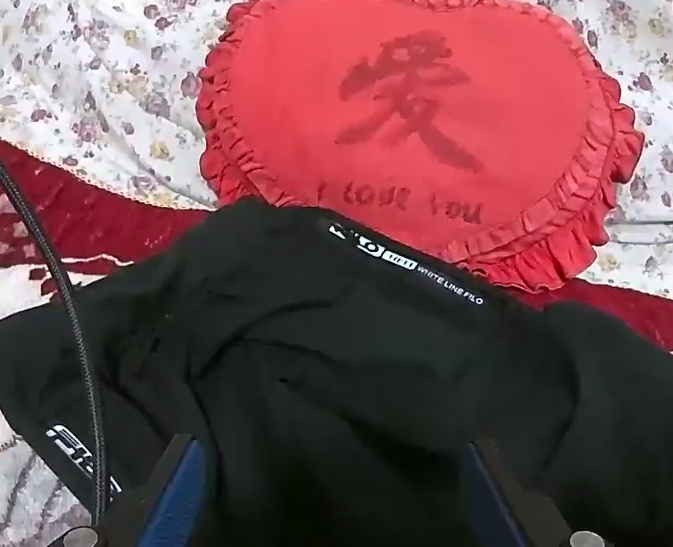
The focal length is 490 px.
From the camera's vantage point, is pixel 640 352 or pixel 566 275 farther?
pixel 566 275

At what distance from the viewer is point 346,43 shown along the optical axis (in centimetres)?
38.9

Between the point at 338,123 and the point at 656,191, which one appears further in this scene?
the point at 656,191

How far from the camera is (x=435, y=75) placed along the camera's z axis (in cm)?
37.9

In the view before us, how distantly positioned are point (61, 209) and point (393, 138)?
0.315 meters

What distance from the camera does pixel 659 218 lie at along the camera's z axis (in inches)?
18.76

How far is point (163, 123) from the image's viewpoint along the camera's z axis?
50.2 cm

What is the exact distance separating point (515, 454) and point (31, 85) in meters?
0.675

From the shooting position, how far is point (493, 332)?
285mm

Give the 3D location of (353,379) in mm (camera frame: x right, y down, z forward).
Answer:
(9, 57, 257)

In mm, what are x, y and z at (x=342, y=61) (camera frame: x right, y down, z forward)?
(6, -181, 386)

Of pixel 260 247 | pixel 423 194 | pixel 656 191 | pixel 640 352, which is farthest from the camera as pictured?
pixel 656 191

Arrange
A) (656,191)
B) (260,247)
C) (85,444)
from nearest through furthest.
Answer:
(85,444), (260,247), (656,191)

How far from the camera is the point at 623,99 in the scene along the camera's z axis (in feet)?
1.571

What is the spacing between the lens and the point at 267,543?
198mm

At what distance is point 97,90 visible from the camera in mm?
496

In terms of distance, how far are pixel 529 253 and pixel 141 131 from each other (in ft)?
1.387

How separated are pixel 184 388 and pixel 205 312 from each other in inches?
2.11

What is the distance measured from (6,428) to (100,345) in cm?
9.1

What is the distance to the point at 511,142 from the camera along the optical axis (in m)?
0.380

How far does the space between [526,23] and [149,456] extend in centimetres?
46.0

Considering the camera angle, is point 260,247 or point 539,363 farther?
point 260,247

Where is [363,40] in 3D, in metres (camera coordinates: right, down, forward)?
(0.023, -0.204, 0.388)
